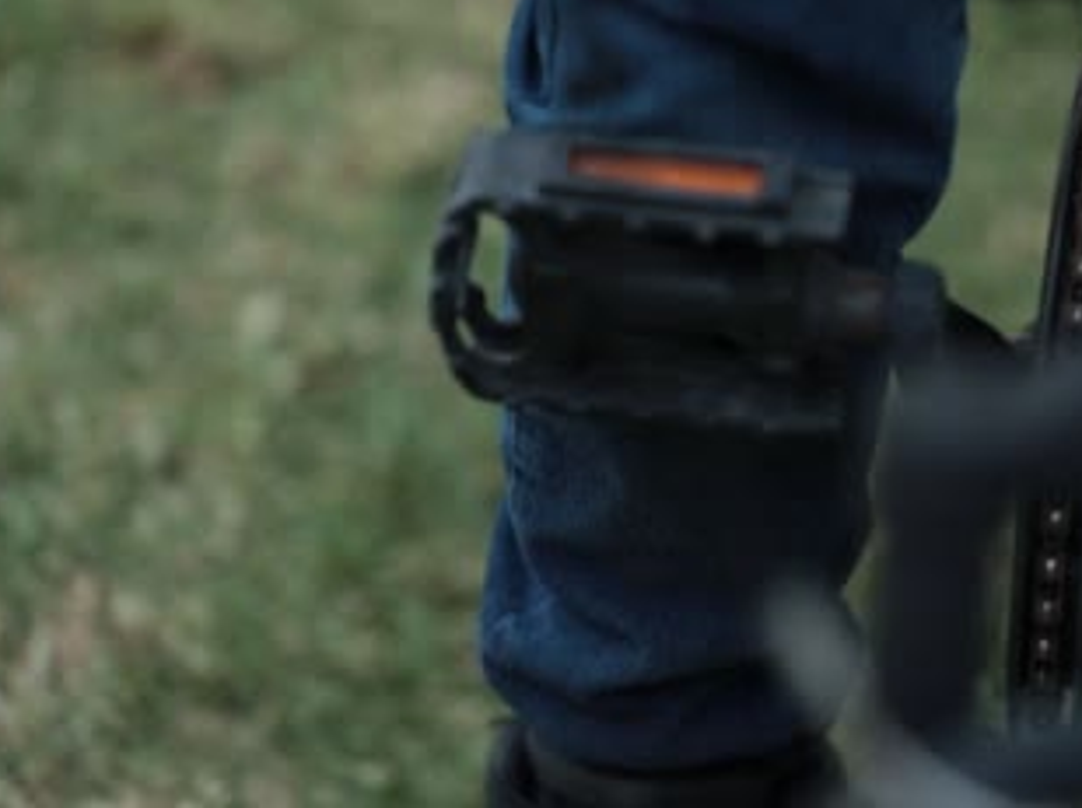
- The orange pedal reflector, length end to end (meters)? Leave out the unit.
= 0.044
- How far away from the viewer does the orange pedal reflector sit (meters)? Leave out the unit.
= 0.941
